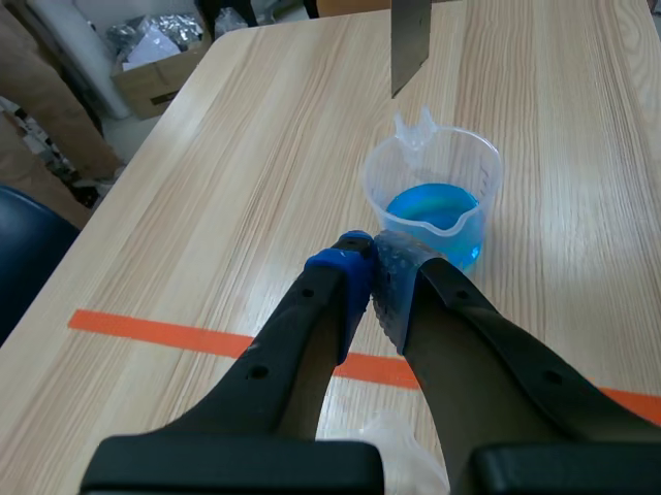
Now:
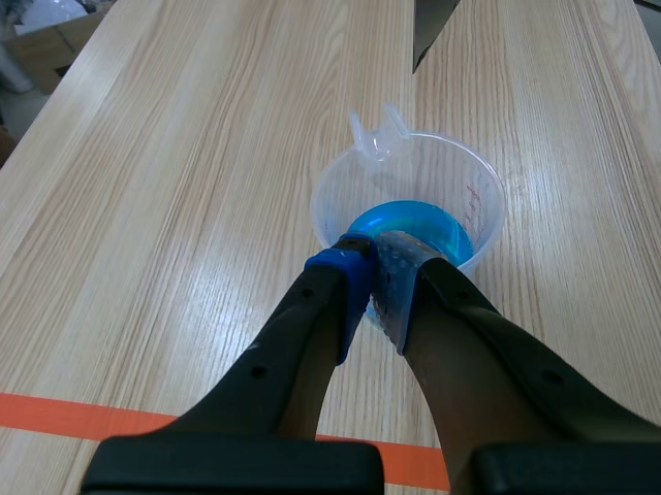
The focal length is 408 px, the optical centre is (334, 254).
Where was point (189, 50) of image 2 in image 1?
[272, 75]
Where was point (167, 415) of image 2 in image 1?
[245, 336]
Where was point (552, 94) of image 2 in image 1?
[572, 106]
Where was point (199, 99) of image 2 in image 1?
[278, 113]
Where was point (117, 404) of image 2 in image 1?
[209, 327]
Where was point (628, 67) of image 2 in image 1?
[644, 83]
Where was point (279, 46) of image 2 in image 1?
[344, 72]
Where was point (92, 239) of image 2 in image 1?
[193, 214]
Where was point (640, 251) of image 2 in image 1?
[635, 229]
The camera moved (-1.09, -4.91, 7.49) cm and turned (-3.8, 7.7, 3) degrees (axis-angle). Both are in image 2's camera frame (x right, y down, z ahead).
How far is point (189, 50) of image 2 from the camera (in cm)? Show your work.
Match in image 1: (272, 75)
Lens distortion: small
With the camera's turn undone = (272, 75) rotated by (3.8, -7.7, -3) degrees = (201, 40)
Parallax in x = 201 - 189 = 12 px
Pixels from centre = 201 - 334 = -133 px
Depth = (focal length * move right - pixels from centre * move ahead) / parallax = (408 * (-1.09) - (-133) * 7.49) / 12 = (-444.72 - (-996.17)) / 12 = 551.45 / 12 = 46.0 cm
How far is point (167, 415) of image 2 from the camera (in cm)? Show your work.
Match in image 1: (245, 336)
Lens distortion: small
With the camera's turn undone = (245, 336) rotated by (3.8, -7.7, -3) degrees = (191, 317)
Parallax in y = 317 - 415 = -98 px
Pixels from centre = 317 - 254 = 63 px
Depth = (focal length * move down - pixels from centre * move ahead) / parallax = (408 * (-4.91) - 63 * 7.49) / (-98) = (-2003.28 - 471.87) / (-98) = -2475.15 / (-98) = 25.3 cm
